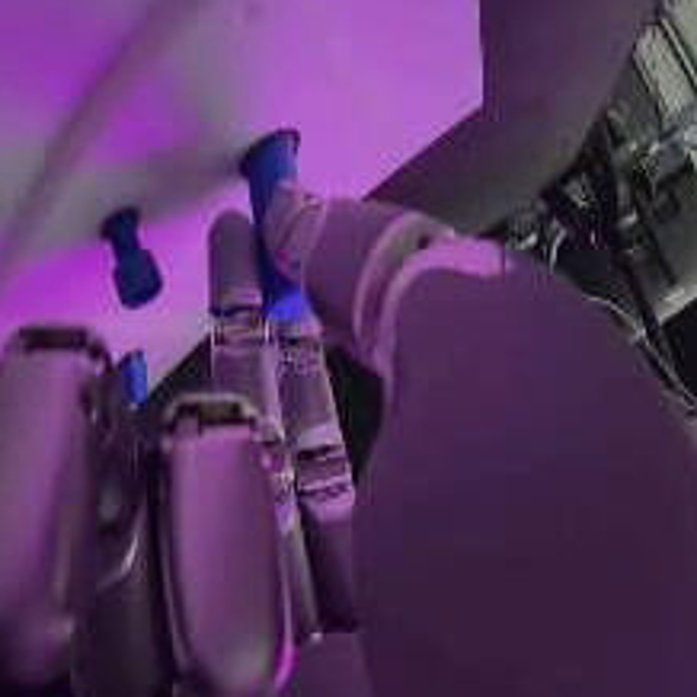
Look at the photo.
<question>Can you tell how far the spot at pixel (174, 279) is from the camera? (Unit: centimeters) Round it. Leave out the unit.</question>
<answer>17</answer>
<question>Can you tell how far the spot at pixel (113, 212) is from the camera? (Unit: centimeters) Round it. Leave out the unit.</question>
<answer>11</answer>
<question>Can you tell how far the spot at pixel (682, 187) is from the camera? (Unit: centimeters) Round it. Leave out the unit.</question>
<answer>115</answer>
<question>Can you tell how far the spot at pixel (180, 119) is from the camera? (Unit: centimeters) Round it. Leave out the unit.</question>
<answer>10</answer>
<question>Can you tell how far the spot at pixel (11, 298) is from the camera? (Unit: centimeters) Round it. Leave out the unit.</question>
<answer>11</answer>
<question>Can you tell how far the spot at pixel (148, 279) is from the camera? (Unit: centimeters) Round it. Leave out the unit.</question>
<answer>11</answer>
